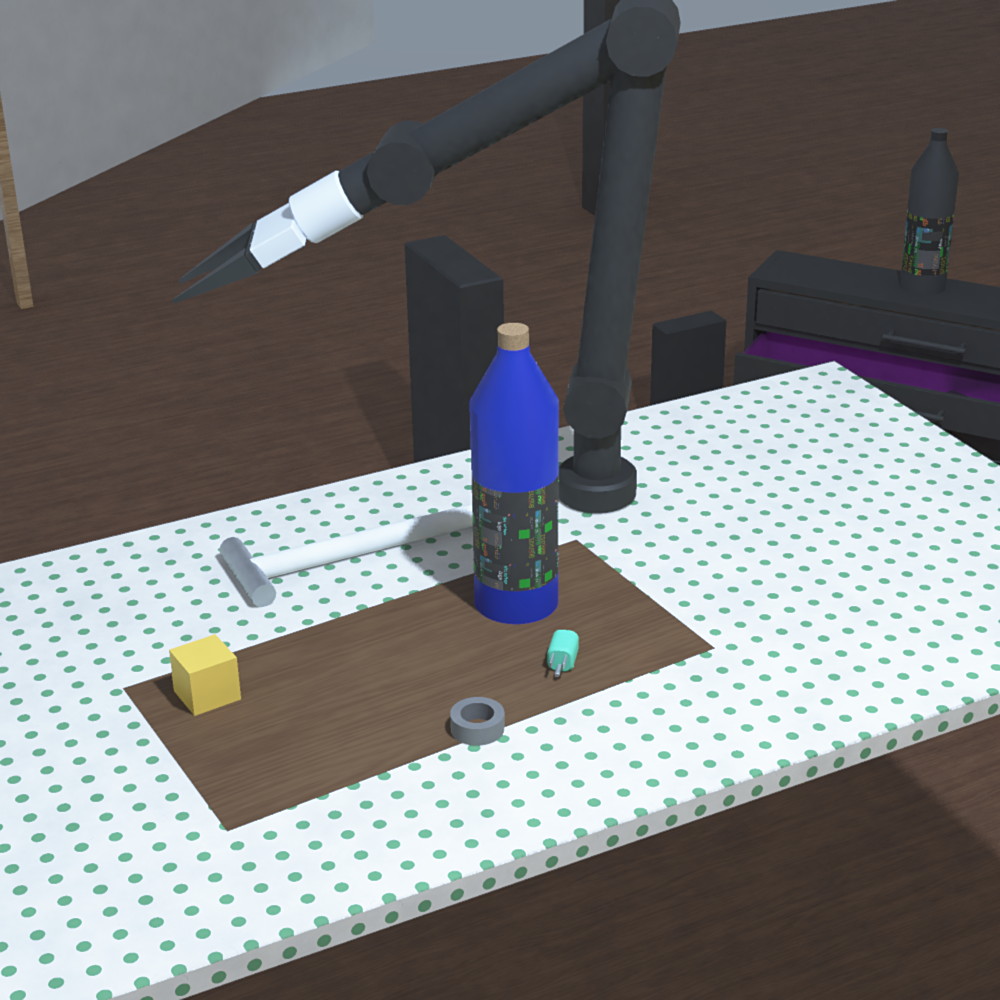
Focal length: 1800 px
Input: Looking at the bottle, how wide is it, in feet? Number only.
Output: 0.3
Input: Let me know whether the roll of tape exceeds 0.11 feet in width.
Output: yes
Input: Give me the depth of the hammer. Answer in feet. Number only.
Output: 6.4
